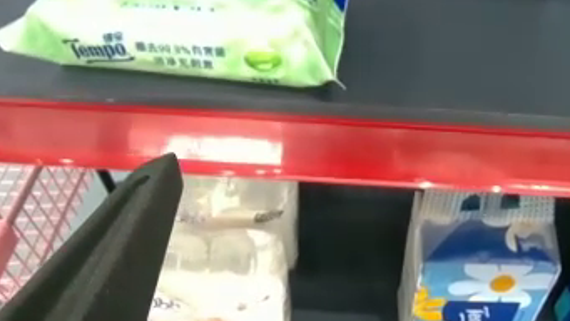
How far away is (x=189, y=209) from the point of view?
0.63m

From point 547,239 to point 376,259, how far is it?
10.42 inches

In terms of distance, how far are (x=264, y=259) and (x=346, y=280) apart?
18.8 cm

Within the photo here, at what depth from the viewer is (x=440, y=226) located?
1.686ft

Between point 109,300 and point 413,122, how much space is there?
0.25 metres

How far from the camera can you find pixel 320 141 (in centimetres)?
31.7

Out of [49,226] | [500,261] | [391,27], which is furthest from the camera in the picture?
[49,226]

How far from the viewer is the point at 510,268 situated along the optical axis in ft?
1.60

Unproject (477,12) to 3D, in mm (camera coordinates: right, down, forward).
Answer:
(139, -107, 387)

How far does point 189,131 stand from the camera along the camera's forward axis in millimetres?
325

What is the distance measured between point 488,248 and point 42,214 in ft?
1.63

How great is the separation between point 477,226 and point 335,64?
280 millimetres

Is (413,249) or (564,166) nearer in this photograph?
(564,166)

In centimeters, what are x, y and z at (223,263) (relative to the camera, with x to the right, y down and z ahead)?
(-6.1, 10.5, 56.1)

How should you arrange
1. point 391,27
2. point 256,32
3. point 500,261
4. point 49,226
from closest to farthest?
1. point 256,32
2. point 391,27
3. point 500,261
4. point 49,226

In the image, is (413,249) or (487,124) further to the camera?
(413,249)

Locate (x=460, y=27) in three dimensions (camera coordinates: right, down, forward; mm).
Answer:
(123, -93, 375)

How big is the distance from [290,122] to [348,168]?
0.04 meters

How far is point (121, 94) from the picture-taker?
334mm

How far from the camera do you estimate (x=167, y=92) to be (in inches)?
13.09

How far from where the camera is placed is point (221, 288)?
21.58 inches

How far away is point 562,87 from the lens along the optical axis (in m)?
0.33

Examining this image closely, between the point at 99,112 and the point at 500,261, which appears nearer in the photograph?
the point at 99,112
